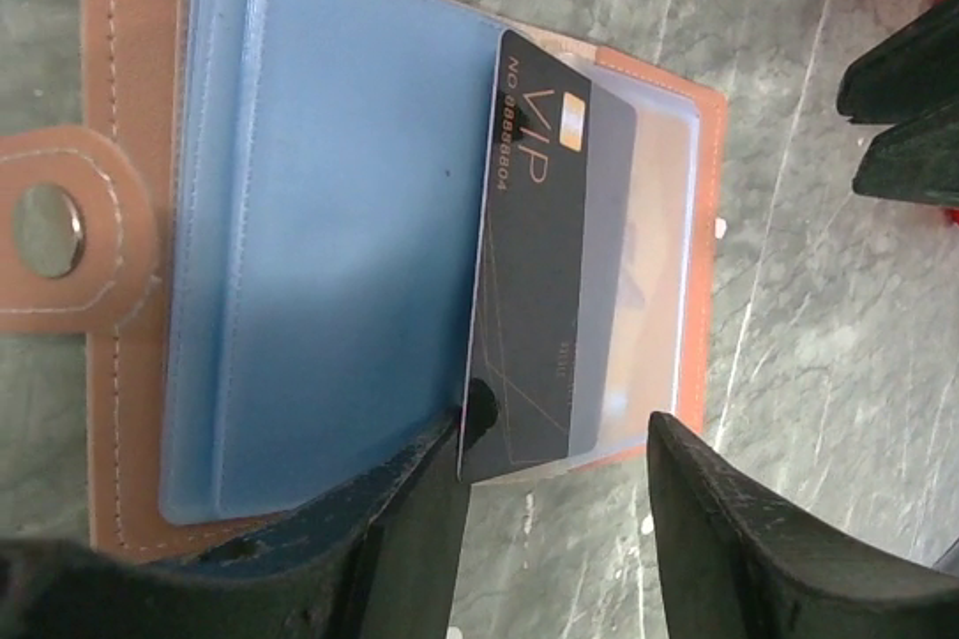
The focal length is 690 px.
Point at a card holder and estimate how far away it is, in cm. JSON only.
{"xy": [324, 272], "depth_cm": 11.9}
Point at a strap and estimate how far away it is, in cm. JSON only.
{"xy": [103, 290], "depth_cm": 10.8}
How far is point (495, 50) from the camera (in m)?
0.13
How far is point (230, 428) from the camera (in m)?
0.11
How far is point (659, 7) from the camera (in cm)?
18.4
